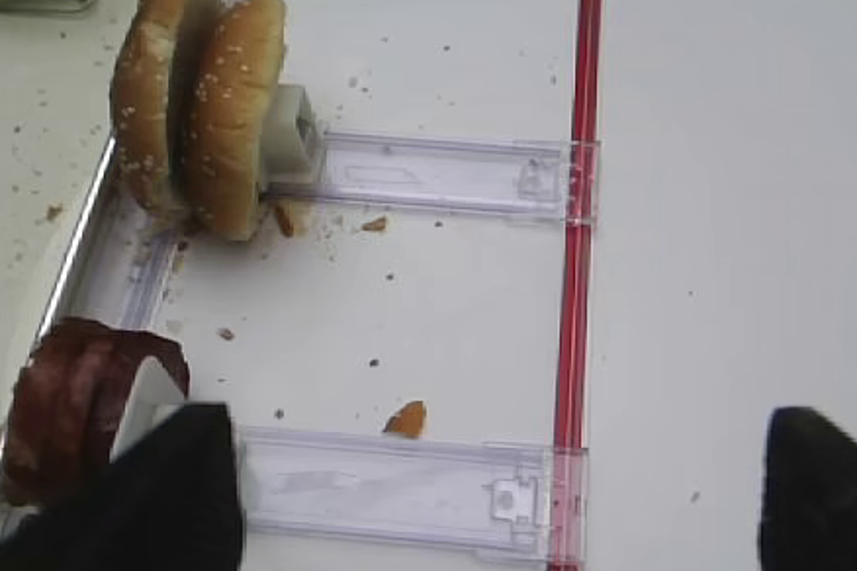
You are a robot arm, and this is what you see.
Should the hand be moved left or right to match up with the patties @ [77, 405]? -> Left, that's it.
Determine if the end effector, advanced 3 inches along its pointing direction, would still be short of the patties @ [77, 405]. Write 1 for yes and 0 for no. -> 1
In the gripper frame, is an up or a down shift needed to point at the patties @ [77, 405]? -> Move the gripper down.
